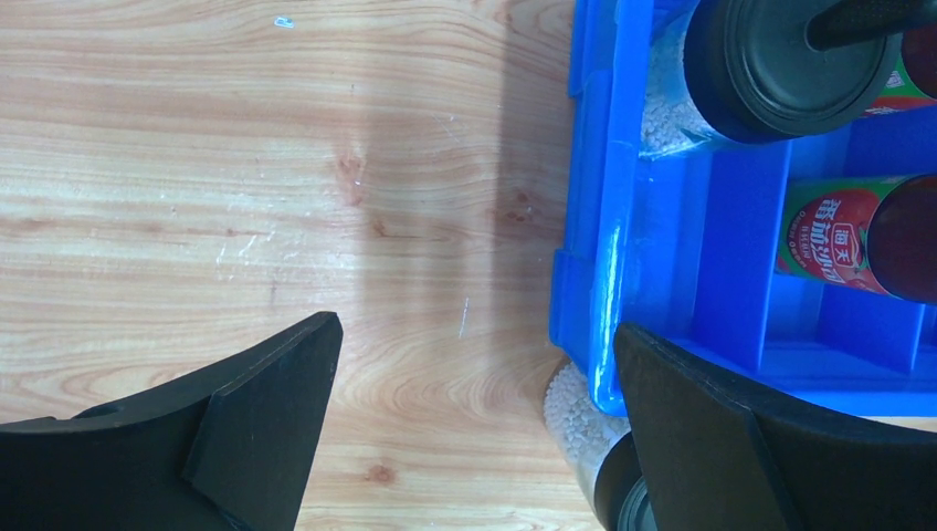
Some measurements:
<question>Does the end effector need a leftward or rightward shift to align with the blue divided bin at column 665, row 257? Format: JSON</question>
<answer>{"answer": "right"}</answer>
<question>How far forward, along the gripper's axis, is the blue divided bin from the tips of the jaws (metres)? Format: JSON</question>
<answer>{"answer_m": 0.101}</answer>
